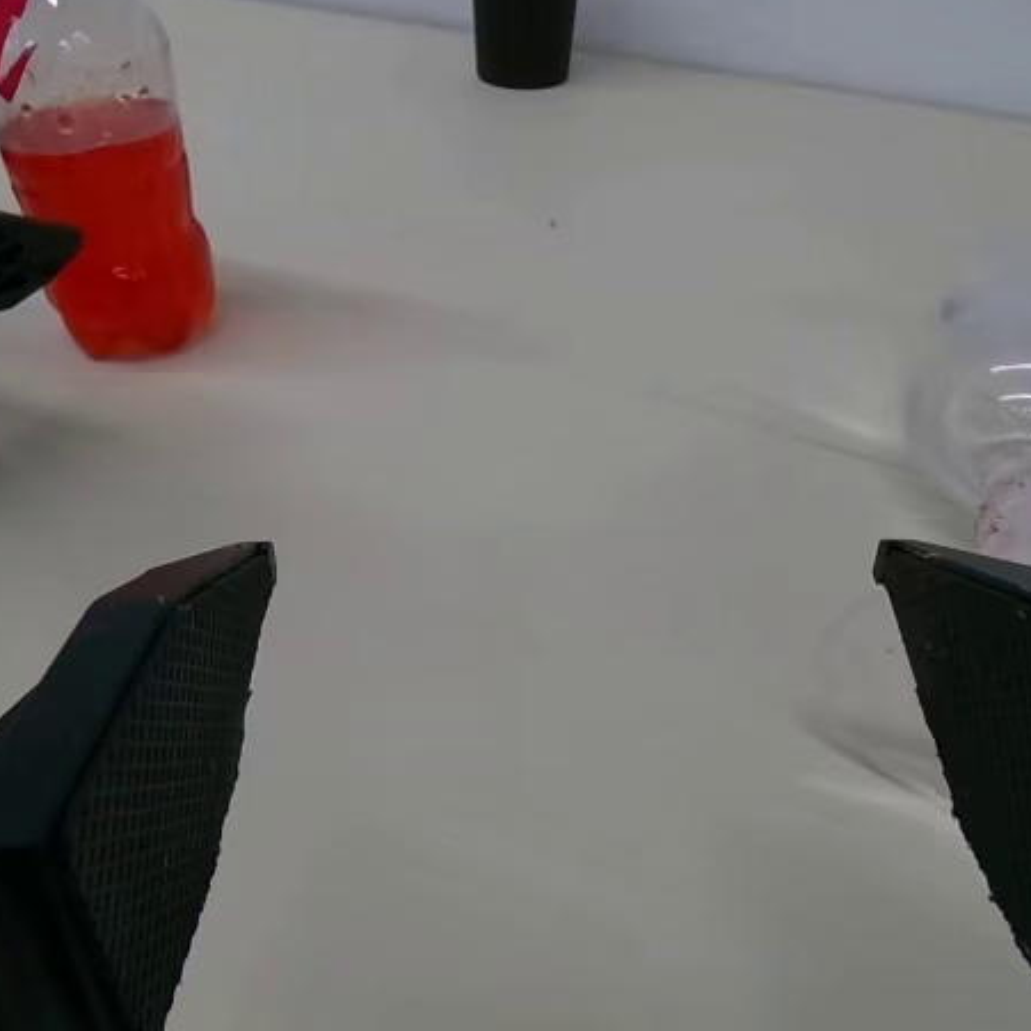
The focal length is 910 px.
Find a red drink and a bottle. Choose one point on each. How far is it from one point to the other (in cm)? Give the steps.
Red drink: pixel (97, 168), depth ≈ 28.8 cm
Bottle: pixel (67, 49), depth ≈ 27.0 cm
Gap in the image plane ≈ 3.0 cm
Depth gap = 28.8 - 27.0 = 1.8 cm
Total distance = √(gap in the image plane² + depth gap²) = √(3.0² + 1.8²) = 3.5 cm
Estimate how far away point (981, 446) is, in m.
0.244
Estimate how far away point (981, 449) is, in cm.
24.4
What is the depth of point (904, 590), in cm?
9.9
